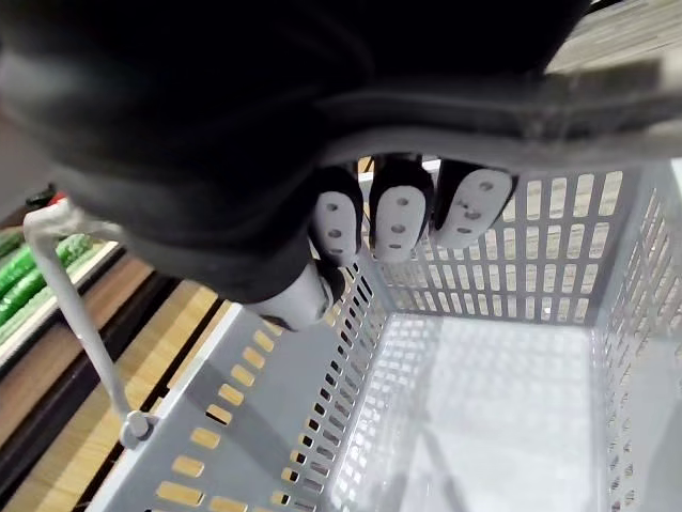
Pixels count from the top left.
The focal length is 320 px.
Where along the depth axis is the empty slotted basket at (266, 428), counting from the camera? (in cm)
The empty slotted basket at (266, 428) sits about 22.4 cm away.
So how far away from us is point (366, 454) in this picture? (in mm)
The depth is 294 mm.
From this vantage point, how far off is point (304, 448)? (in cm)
Around 25.8 cm.
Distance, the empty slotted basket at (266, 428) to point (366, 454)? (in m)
About 0.121 m apart.
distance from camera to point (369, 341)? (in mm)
Somewhere near 350 mm.
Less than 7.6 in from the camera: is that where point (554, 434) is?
No
